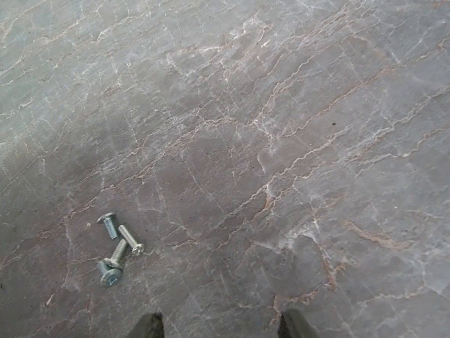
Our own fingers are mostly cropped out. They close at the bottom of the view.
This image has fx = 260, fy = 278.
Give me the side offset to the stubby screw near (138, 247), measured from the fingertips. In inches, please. left: 2 inches
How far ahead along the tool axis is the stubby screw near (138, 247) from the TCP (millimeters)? approx. 63 millimeters
